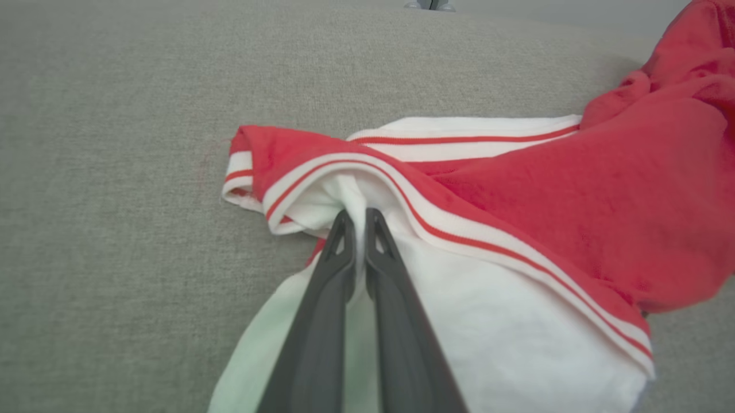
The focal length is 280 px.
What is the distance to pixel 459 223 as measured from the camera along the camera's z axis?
0.340 feet

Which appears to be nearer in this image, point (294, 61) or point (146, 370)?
point (146, 370)

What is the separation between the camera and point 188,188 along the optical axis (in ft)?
0.429

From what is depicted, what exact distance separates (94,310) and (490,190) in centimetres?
16.2

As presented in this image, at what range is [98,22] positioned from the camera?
0.664ft

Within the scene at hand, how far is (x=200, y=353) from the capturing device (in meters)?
0.099

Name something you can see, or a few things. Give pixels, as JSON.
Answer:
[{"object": "garment", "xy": [574, 195]}]

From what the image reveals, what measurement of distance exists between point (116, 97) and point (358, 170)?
160mm

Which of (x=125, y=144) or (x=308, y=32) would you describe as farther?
(x=308, y=32)

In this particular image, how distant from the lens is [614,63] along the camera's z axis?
0.231 m

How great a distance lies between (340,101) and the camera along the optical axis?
0.170 metres

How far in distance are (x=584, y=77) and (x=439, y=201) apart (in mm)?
201

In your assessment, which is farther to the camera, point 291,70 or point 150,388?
point 291,70

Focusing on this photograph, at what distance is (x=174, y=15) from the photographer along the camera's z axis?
21.5 cm

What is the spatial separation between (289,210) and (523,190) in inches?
3.75

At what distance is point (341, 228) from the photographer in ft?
0.304

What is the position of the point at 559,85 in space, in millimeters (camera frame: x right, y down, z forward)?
(141, -82, 202)

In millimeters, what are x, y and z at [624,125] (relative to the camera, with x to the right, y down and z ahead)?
(112, -31, 118)
